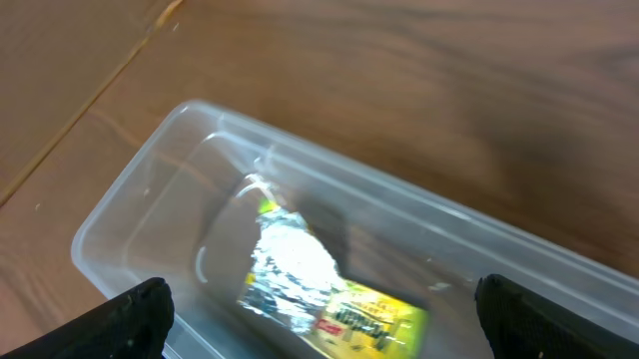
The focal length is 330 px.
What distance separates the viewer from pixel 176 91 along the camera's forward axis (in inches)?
15.81

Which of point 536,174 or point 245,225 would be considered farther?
point 245,225

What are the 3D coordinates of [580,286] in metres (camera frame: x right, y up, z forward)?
(0.120, -0.050, 0.149)

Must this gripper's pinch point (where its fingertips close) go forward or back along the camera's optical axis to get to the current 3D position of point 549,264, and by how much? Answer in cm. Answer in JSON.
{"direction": "forward", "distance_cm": 5.2}

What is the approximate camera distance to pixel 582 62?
0.278 meters

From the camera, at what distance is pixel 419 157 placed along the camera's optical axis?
0.282 meters

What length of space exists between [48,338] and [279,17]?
1.388 feet

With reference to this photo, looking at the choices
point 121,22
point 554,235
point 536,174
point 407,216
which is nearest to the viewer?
point 407,216

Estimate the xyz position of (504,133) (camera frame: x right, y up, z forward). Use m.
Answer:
(0.153, 0.039, 0.270)

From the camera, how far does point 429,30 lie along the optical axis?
0.338m

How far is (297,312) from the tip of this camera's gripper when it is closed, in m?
0.158

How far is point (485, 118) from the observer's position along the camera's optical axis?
0.919ft

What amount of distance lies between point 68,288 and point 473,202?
38.6cm

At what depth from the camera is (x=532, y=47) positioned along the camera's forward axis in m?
0.297

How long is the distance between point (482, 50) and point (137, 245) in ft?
1.147

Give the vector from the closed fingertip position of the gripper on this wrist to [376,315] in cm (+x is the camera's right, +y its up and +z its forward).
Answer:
(3.9, -6.0, 12.9)

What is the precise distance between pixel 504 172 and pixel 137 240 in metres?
0.290

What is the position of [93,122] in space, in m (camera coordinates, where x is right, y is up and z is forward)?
(-0.298, 0.075, 0.418)

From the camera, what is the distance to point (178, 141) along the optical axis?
250mm

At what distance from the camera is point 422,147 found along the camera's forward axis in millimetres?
285

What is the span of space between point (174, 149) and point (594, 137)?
327 mm

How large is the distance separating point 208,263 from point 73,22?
0.383 meters

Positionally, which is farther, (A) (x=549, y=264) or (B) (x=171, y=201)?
(B) (x=171, y=201)

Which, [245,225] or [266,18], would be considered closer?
[245,225]

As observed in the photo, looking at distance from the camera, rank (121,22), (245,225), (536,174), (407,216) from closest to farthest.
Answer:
(407,216) < (536,174) < (245,225) < (121,22)

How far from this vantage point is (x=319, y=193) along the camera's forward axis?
0.261 meters

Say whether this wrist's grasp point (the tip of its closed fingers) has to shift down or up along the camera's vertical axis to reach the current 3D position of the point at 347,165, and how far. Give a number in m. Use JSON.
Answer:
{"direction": "up", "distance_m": 0.042}
